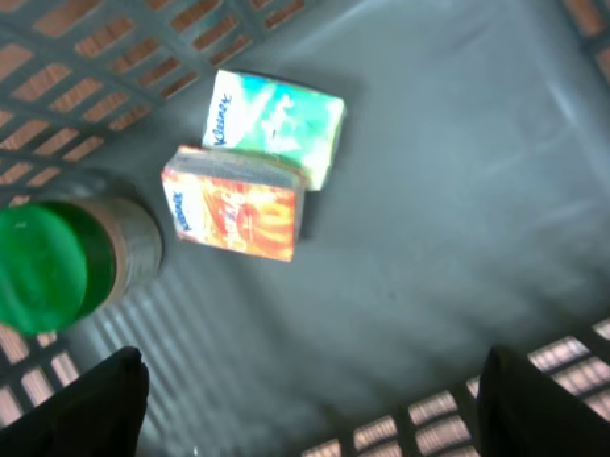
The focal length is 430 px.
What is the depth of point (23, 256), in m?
0.21
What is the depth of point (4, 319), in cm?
21.4
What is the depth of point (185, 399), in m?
0.29
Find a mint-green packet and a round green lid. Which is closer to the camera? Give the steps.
Mint-green packet: pixel (273, 119), depth ≈ 24.0 cm
Round green lid: pixel (44, 264), depth ≈ 20.7 cm
Comparison: 20.7 < 24.0
Answer: round green lid
